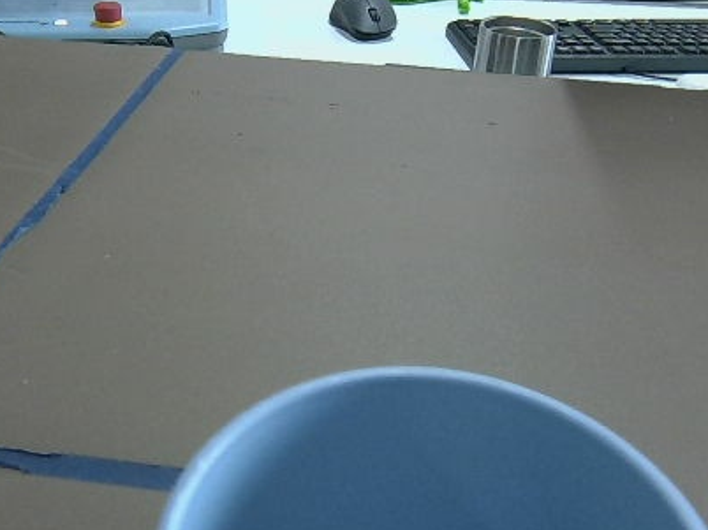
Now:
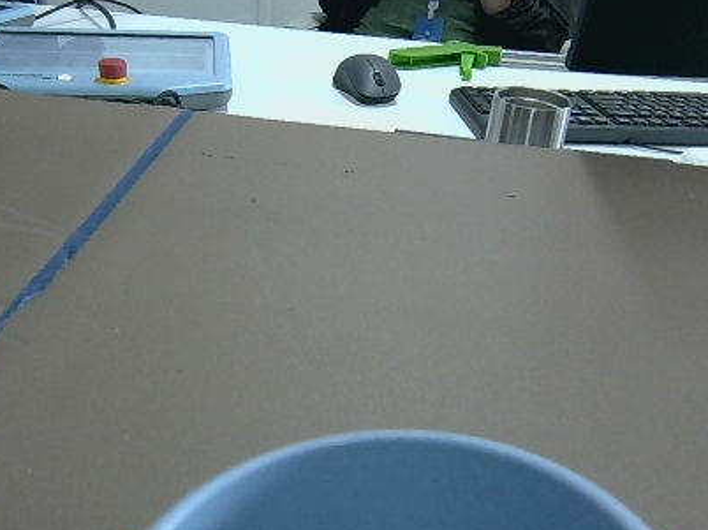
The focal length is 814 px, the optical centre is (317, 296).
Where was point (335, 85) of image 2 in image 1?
[331, 22]
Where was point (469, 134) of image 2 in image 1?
[462, 66]
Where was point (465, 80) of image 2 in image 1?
[463, 13]
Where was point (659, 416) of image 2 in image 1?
[617, 323]
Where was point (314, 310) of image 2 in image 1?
[294, 235]
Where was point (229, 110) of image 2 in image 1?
[225, 49]
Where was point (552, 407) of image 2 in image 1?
[515, 317]
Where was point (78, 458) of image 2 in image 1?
[70, 370]
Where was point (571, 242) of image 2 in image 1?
[547, 165]
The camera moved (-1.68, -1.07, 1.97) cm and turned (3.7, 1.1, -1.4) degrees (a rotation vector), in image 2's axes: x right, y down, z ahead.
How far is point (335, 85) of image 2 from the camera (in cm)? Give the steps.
In image 1: (331, 22)
Lens distortion: small
With the camera's turn undone = (331, 22) rotated by (-3.7, -1.1, 1.4) degrees = (321, 80)
Shift in x = 321 - 335 = -14 px
Pixels from centre = 321 - 317 = 4 px
Depth = (focal length * move right - pixels from centre * move ahead) / shift = (814 * (-1.68) - 4 * 1.97) / (-14) = (-1367.52 - 7.88) / (-14) = -1375.4 / (-14) = 98.2 cm
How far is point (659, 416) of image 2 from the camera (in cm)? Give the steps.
In image 1: (617, 323)
Lens distortion: small
With the camera's turn undone = (617, 323) rotated by (-3.7, -1.1, 1.4) degrees = (599, 383)
Shift in x = 599 - 659 = -60 px
Pixels from centre = 599 - 317 = 282 px
Depth = (focal length * move right - pixels from centre * move ahead) / shift = (814 * (-1.68) - 282 * 1.97) / (-60) = (-1367.52 - 555.54) / (-60) = -1923.06 / (-60) = 32.1 cm
